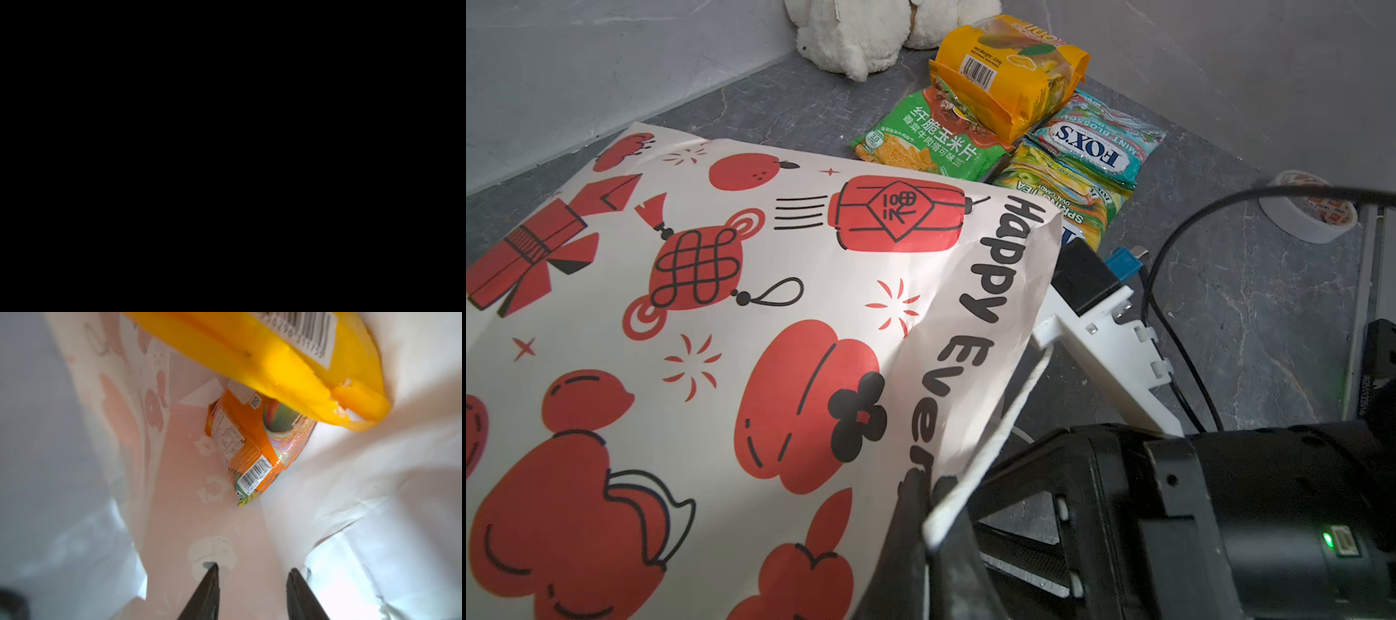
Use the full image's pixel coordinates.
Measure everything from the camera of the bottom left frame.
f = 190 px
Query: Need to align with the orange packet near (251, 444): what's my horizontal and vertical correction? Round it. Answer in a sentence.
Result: Aiming the tool tip at the orange packet near (251, 444) without moving forward requires 0.00 m to the right and 0.02 m up.
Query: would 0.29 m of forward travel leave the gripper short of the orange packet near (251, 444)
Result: No
